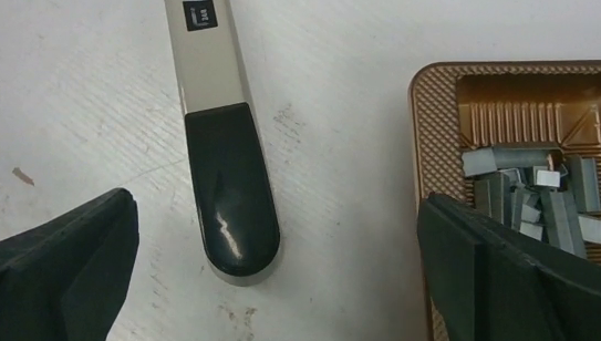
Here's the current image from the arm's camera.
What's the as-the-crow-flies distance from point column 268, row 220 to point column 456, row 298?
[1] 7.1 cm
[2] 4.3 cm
[1] 7.1 cm
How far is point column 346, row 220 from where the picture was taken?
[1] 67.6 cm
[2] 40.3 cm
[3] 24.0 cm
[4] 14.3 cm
[3] 24.0 cm
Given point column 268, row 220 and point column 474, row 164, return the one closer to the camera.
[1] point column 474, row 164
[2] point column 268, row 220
[2] point column 268, row 220
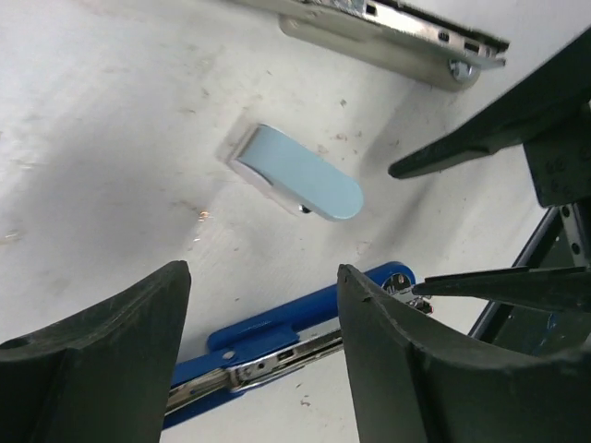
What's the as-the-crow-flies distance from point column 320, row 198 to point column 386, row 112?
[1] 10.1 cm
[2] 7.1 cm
[1] 10.1 cm
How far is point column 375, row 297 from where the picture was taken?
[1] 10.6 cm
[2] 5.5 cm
[1] 10.6 cm
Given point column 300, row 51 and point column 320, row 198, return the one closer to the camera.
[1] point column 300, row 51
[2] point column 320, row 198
[2] point column 320, row 198
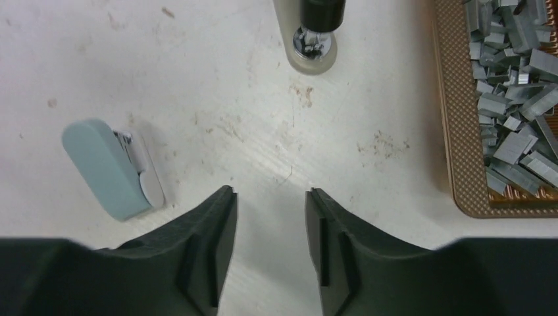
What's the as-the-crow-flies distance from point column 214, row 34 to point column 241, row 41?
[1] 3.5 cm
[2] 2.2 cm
[2] 2.2 cm
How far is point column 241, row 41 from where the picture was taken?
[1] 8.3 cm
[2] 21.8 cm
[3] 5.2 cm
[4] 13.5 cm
[2] 21.8 cm
